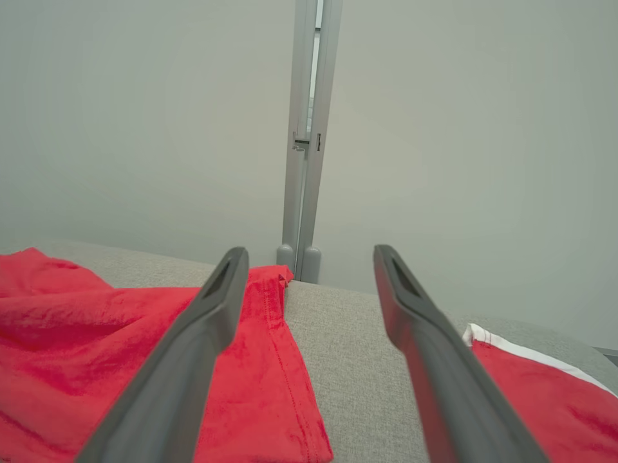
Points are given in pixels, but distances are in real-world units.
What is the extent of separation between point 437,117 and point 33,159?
821 mm

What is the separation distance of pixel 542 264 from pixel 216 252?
650mm

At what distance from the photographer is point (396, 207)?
1.981ft

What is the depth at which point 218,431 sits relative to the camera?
0.22m

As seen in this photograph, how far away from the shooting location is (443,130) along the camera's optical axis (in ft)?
1.75

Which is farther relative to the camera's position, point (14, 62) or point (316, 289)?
point (14, 62)

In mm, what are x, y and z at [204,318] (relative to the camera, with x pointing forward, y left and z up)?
(81, 27, -23)

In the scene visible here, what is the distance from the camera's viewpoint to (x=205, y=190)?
62.7 cm

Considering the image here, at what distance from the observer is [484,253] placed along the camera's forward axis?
2.001 ft

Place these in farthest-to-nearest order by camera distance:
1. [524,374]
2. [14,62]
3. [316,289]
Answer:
1. [14,62]
2. [316,289]
3. [524,374]

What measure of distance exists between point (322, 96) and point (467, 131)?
0.812ft

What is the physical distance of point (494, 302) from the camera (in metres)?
0.65

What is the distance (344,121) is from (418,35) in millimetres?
166

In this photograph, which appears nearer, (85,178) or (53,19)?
(53,19)

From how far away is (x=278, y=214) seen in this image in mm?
633

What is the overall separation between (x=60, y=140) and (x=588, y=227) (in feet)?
3.35

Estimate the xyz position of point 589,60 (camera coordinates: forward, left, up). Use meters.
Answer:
(0.456, -0.414, 0.252)

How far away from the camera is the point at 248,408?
24.4 cm

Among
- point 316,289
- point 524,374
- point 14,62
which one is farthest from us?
point 14,62

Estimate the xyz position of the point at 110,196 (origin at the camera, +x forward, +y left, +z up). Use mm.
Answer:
(665, 432, 76)

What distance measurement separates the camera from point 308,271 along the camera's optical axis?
693 mm

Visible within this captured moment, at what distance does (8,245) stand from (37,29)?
381mm
